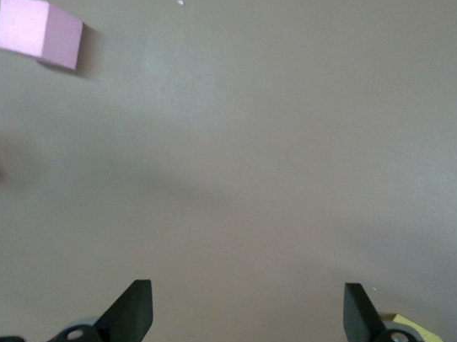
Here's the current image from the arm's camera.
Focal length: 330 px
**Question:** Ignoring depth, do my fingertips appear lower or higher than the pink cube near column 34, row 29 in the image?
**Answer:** lower

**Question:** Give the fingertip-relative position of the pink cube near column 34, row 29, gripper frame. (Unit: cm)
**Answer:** 26.1 centimetres to the left, 21.4 centimetres up, 23.0 centimetres forward

